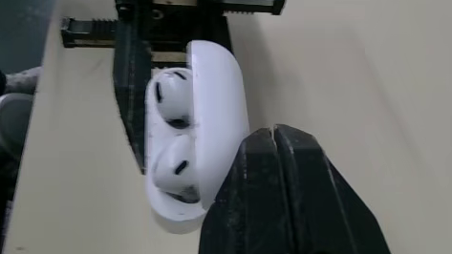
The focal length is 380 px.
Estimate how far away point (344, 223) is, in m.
0.063
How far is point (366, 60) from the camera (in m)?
0.271
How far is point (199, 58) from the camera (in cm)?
10.3
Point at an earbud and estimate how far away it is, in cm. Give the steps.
Location: (173, 171)
Edge pixels: (172, 139), (176, 196)
Span in the image = sqrt((176 - 172)^2 + (196 - 139)^2) = 57 px
Real span ≈ 1.4 cm
Distance from the camera = focal length * real span / span in the image = 380 * 1.4 / 57 = 9.3 cm
